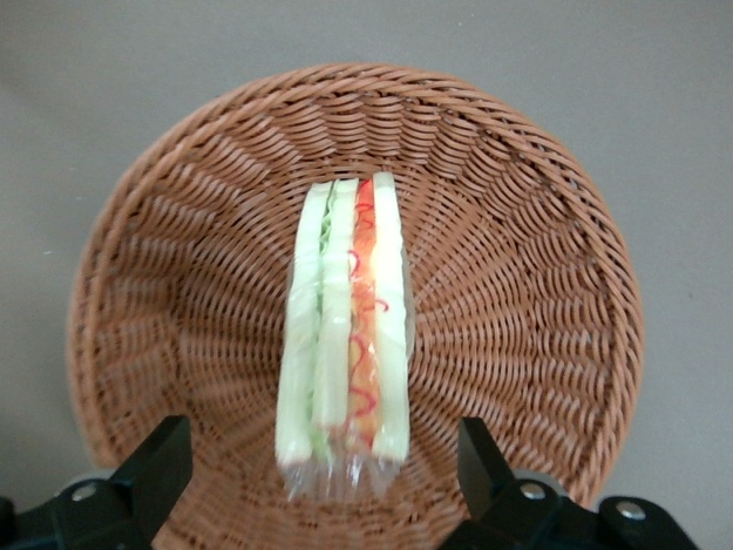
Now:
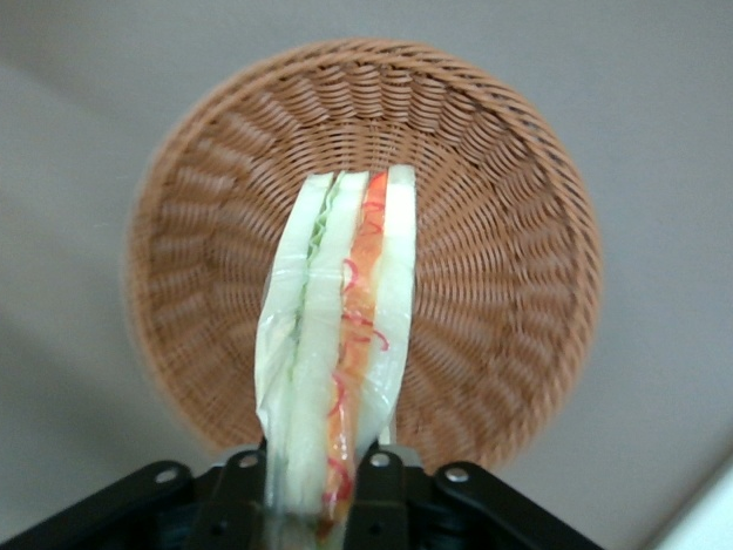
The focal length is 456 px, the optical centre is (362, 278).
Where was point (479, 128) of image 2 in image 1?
[510, 180]
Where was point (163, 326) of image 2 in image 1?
[111, 388]
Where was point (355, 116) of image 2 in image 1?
[367, 153]
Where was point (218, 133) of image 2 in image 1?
[203, 158]
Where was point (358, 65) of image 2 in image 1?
[379, 95]
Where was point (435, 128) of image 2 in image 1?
[458, 175]
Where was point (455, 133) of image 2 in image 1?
[481, 182]
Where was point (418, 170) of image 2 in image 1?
[434, 219]
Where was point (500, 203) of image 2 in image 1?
[523, 264]
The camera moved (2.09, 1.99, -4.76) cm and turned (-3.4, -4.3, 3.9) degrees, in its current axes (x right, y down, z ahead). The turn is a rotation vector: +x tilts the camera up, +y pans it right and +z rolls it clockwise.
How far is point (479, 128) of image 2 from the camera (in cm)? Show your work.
In image 1: (510, 180)
Lens distortion: small
Without the rotation = (510, 180) rotated by (3.4, 4.3, -3.9) degrees = (543, 137)
Parallax in x = 543 − 479 = 64 px
Pixels from centre = 543 − 362 = 181 px
Depth = (focal length × move right − pixels from centre × move ahead) / parallax = (456 × 2.09 − 181 × (-4.76)) / 64 = (953.04 − (-861.56)) / 64 = 1814.6 / 64 = 28.4 cm
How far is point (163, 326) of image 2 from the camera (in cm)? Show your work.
In image 1: (111, 388)
Lens distortion: small
Without the rotation = (111, 388) rotated by (3.4, 4.3, -3.9) degrees = (163, 371)
Parallax in y = 371 − 326 = 45 px
Pixels from centre = 371 − 278 = 93 px
Depth = (focal length × move down − pixels from centre × move ahead) / parallax = (456 × 1.99 − 93 × (-4.76)) / 45 = (907.44 − (-442.68)) / 45 = 1350.12 / 45 = 30.0 cm
